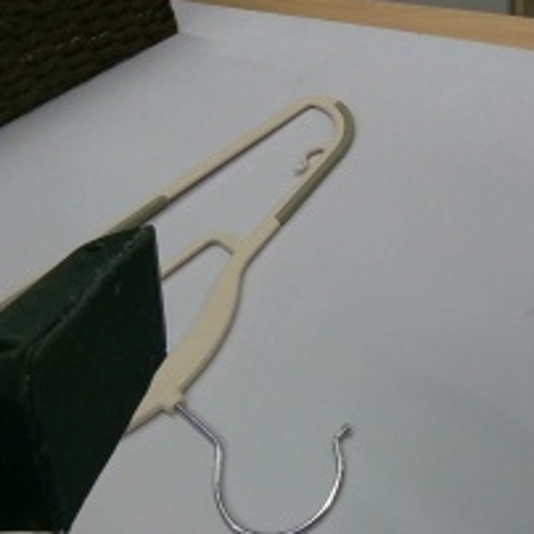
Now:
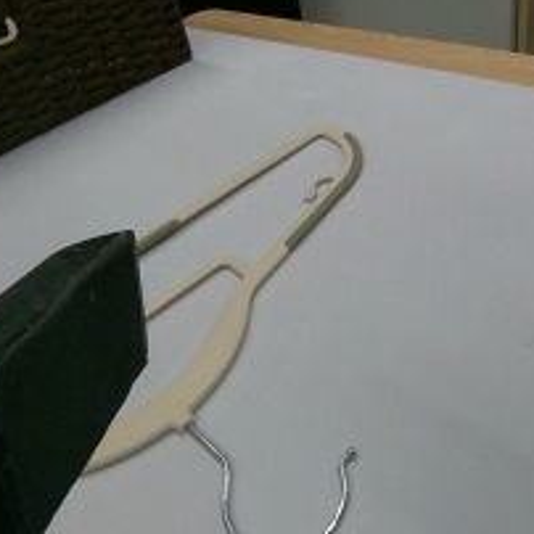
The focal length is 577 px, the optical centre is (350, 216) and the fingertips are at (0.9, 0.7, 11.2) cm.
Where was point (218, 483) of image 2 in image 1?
[210, 464]
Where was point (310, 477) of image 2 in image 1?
[304, 455]
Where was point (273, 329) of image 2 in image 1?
[265, 305]
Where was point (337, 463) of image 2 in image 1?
[331, 441]
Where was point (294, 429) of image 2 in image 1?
[287, 407]
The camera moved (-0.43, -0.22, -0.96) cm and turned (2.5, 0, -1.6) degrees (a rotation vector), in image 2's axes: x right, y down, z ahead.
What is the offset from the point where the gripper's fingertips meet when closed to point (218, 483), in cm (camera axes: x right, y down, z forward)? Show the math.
In image 1: (210, 464)
Lens distortion: small
With the camera's turn undone = (210, 464) rotated by (-2.5, 0, 1.6) degrees = (200, 490)
Shift in x = 200 − 218 = -18 px
Pixels from centre = 200 − 350 = -150 px
Depth = (focal length × move right − pixels from centre × move ahead) ÷ shift = (577 × (-0.43) − (-150) × (-0.96)) ÷ (-18) = (-248.11 − 144) ÷ (-18) = -392.11 ÷ (-18) = 21.8 cm
Right of the camera = (x − centre x) × depth ÷ focal length = (218 − 350) × 21.8 ÷ 577 = -5.0 cm
Down from the camera = (y − centre y) × depth ÷ focal length = (483 − 216) × 21.8 ÷ 577 = 10.1 cm
Offset = (right, down, depth) − fingertips = (-5.0, 10.1, 21.8) − (0.9, 0.7, 11.2) = (-5.9, 9.4, 10.6) cm
Between the fingers? no
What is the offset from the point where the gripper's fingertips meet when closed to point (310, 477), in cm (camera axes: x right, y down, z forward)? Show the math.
In image 1: (304, 455)
Lens distortion: small
With the camera's turn undone = (304, 455) rotated by (-2.5, 0, 1.6) degrees = (296, 484)
Shift in x = 296 − 310 = -14 px
Pixels from centre = 296 − 350 = -54 px
Depth = (focal length × move right − pixels from centre × move ahead) ÷ shift = (577 × (-0.43) − (-54) × (-0.96)) ÷ (-14) = (-248.11 − 51.84) ÷ (-14) = -299.95 ÷ (-14) = 21.4 cm
Right of the camera = (x − centre x) × depth ÷ focal length = (310 − 350) × 21.4 ÷ 577 = -1.5 cm
Down from the camera = (y − centre y) × depth ÷ focal length = (477 − 216) × 21.4 ÷ 577 = 9.7 cm
Offset = (right, down, depth) − fingertips = (-1.5, 9.7, 21.4) − (0.9, 0.7, 11.2) = (-2.4, 9.0, 10.2) cm
Between the fingers? no
